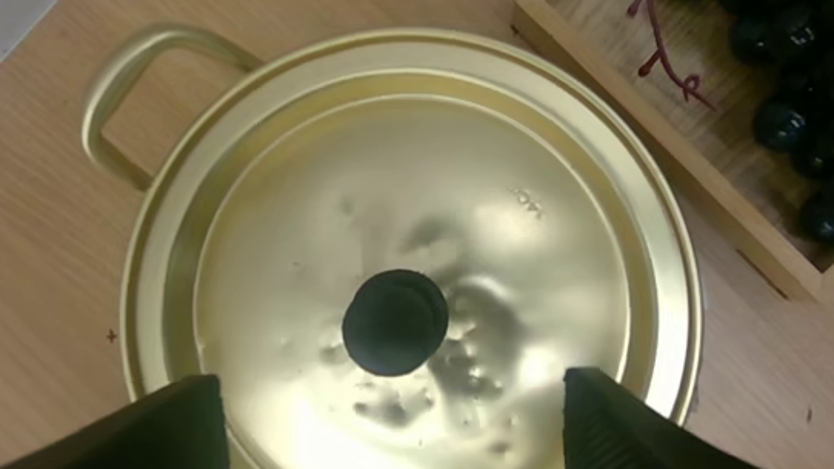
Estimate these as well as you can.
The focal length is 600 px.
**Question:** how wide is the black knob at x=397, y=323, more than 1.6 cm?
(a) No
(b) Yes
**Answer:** b

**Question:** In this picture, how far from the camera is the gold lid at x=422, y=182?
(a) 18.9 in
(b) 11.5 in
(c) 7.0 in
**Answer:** c

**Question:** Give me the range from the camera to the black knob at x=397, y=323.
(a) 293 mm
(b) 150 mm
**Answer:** b

